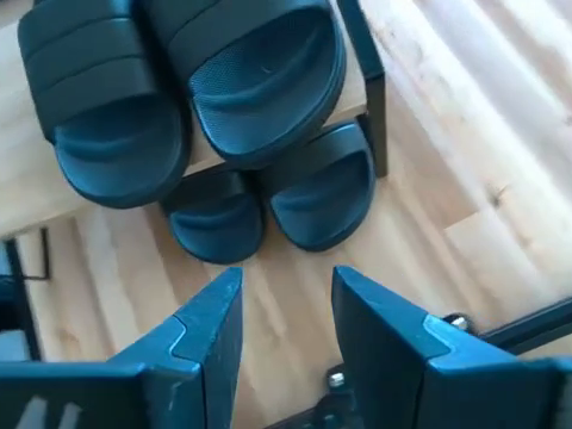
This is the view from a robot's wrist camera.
fingers to the strap seen at (340,142) how far
[1] 24cm [2] 7cm [3] 11cm [4] 16cm
1
How far are the gripper fingertips from the strapped slide seen at (114,123)?
[1] 20cm [2] 11cm
1
